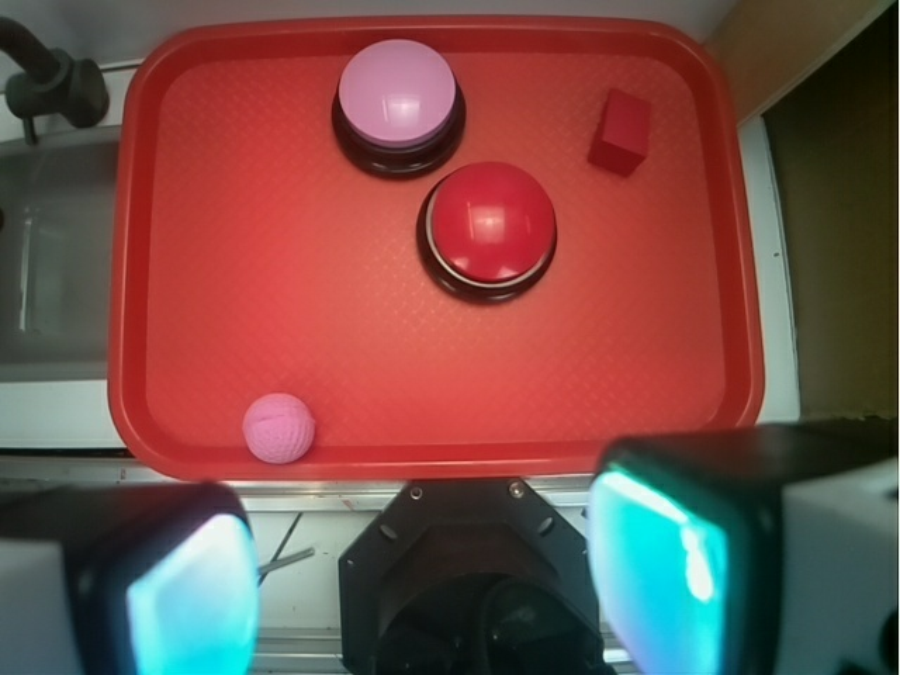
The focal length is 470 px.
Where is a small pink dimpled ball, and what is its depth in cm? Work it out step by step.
Pixel: (279, 426)
Edges: (242, 429), (314, 429)
Size in the image = 314 - 242 = 72 px
Actual size ≈ 4.1 cm
Distance = focal length × actual size / size in the image = 470 × 4.1 / 72 = 26.8 cm
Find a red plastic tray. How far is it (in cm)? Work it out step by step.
Pixel: (253, 253)
Edges: (115, 250), (750, 246)
Size in the image = √((750 - 115)² + (250 - 246)²) = 635 px
Actual size ≈ 42.1 cm
Distance = focal length × actual size / size in the image = 470 × 42.1 / 635 = 31.2 cm
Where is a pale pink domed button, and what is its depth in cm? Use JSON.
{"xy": [398, 92], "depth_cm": 28.6}
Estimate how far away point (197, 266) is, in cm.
30.7
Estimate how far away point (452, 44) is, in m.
0.318
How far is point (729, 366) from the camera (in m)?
0.300
